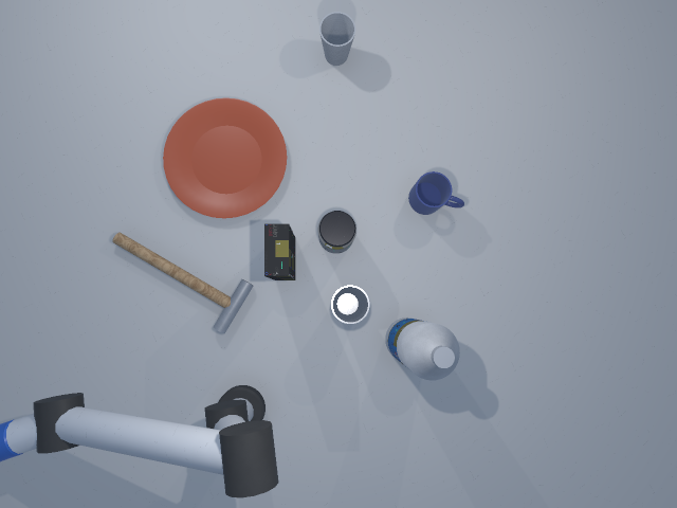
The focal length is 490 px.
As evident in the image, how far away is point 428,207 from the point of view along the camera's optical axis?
94.9cm

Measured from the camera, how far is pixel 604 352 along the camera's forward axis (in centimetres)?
100.4

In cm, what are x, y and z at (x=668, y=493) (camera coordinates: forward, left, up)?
(98.2, -65.9, -48.0)

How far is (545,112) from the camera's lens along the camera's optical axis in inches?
41.27

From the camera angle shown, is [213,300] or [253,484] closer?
[253,484]

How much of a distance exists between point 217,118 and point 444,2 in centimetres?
55.1

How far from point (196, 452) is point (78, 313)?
0.492 meters

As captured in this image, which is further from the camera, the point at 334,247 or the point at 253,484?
the point at 334,247

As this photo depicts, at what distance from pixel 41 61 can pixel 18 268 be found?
433 millimetres

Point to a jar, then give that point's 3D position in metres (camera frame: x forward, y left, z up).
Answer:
[336,232], at (0.895, 0.003, 0.040)

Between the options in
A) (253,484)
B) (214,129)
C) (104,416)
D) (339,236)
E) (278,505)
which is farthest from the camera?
(214,129)

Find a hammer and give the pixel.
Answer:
(190, 280)

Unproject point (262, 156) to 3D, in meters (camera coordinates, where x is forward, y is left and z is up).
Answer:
(1.017, 0.157, 0.203)

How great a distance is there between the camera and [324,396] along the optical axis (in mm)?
981

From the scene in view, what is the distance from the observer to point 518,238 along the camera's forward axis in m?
1.021

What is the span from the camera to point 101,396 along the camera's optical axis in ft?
3.178

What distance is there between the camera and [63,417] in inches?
29.53

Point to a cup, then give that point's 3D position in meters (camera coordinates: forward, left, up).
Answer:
[350, 304], at (0.995, -0.025, -0.102)

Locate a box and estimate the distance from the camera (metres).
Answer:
(279, 252), 0.817 metres

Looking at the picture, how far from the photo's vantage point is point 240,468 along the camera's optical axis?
2.009 feet

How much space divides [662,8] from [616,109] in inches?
10.11
